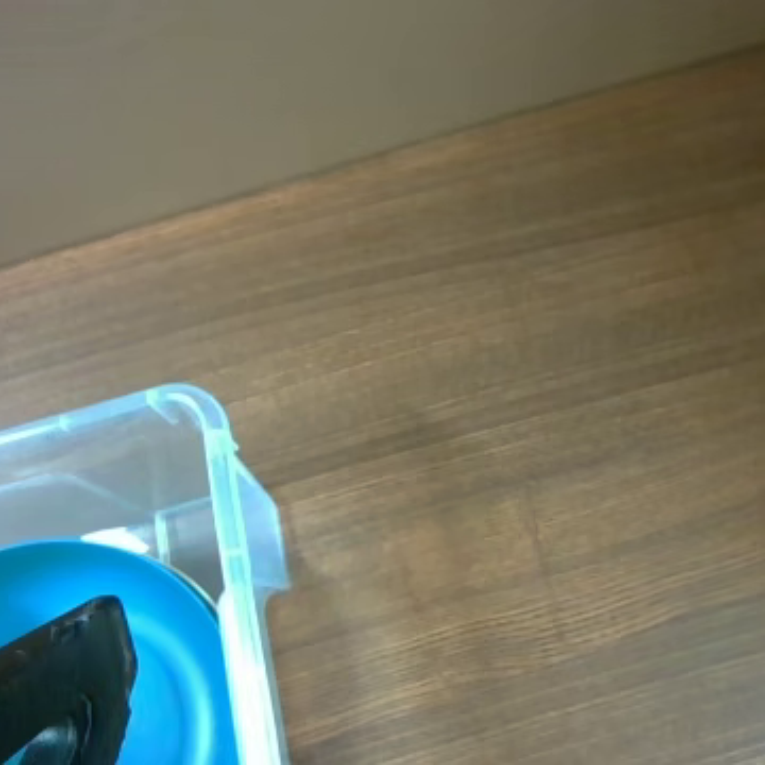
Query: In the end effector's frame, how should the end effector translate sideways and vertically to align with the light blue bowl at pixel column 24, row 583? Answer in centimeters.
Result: Left 24.6 cm and down 18.1 cm.
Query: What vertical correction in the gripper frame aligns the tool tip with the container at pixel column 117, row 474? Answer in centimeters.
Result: Down 12.8 cm.
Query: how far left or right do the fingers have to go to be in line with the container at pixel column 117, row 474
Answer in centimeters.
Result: Left 19.6 cm.
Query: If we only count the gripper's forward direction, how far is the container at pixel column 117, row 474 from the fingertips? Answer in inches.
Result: Around 9.5 in.
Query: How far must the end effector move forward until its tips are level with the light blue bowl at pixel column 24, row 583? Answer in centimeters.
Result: Around 21.6 cm.
